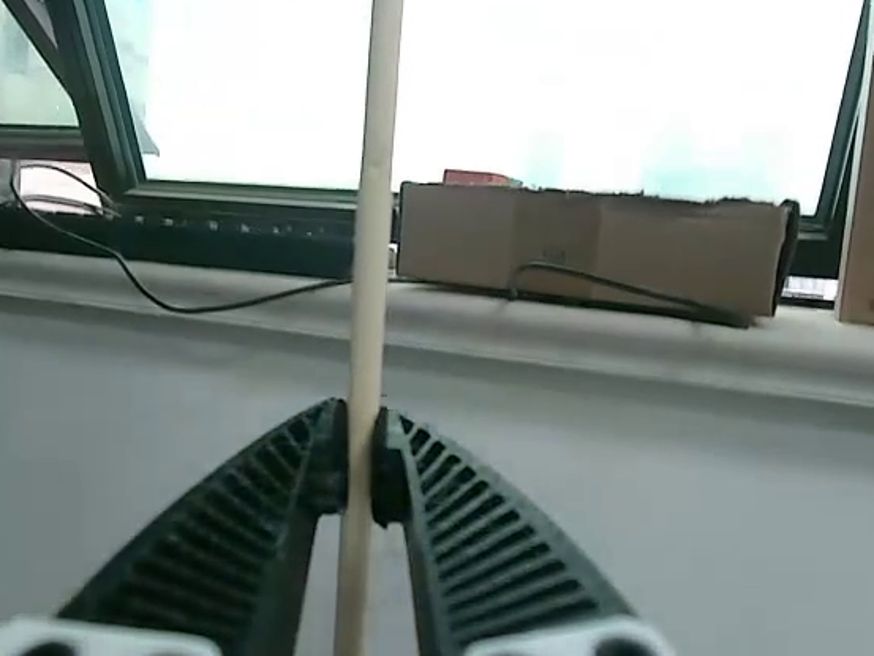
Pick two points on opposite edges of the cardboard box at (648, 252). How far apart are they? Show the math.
Actual size: about 17.3 cm
Endpoints: (400, 238), (790, 260)
Size in pixels = sqrt((790 - 400)^2 + (260 - 238)^2) = 391 px
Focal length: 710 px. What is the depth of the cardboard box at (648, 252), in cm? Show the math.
Depth = focal length * actual size / size in pixels = 710 * 17.3 / 391 = 31.4 cm
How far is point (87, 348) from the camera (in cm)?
44.8
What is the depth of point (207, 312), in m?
0.387
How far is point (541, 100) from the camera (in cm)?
68.8
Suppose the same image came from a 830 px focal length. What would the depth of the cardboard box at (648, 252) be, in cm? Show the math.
Depth = focal length * actual size / size in pixels = 830 * 17.3 / 391 = 36.7 cm
